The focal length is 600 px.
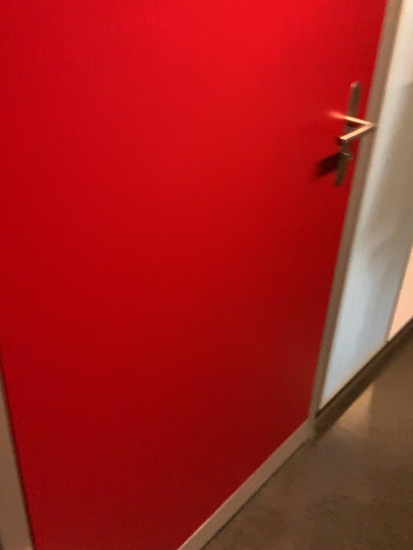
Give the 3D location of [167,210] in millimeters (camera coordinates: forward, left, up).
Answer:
(928, 61, 100)

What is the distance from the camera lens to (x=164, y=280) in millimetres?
997

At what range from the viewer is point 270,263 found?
1271mm

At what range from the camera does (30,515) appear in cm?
97

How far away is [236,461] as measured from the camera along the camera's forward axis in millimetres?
1576

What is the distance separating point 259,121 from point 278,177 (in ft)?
0.52

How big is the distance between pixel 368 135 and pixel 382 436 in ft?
3.31

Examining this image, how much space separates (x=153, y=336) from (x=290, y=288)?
468mm

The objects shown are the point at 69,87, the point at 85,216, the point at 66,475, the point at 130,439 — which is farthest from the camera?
the point at 130,439

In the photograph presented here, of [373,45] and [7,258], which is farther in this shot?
[373,45]

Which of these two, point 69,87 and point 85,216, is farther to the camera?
point 85,216

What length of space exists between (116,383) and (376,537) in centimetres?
101

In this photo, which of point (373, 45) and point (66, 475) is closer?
point (66, 475)

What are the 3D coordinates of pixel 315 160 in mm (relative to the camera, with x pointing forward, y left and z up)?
(1244, -227, 240)

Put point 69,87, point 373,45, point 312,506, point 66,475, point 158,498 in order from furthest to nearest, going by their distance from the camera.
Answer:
1. point 312,506
2. point 158,498
3. point 373,45
4. point 66,475
5. point 69,87

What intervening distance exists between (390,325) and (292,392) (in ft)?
2.49

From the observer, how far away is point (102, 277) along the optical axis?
88cm

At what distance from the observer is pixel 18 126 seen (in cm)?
67

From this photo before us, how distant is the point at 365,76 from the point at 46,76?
2.61 ft

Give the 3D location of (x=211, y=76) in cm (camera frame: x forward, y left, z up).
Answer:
(88, -1, 29)

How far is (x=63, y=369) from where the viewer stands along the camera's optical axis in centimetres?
89

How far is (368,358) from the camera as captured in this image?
7.21 feet

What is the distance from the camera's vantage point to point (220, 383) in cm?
131
